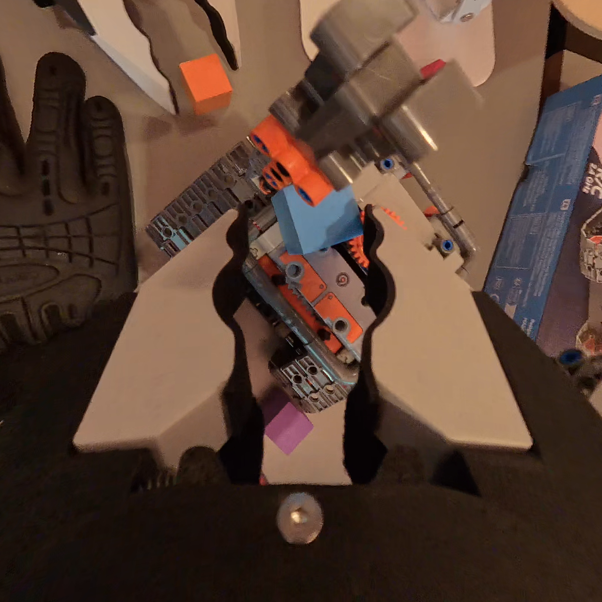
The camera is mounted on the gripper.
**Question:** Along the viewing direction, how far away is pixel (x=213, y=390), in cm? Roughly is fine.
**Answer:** 7 cm

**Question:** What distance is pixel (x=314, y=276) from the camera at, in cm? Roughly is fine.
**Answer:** 17 cm

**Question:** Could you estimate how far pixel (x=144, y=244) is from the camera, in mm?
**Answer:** 255 mm

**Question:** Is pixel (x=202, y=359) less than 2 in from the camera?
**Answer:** no

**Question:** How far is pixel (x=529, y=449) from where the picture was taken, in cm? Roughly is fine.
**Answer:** 6 cm

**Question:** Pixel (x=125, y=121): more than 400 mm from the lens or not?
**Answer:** no

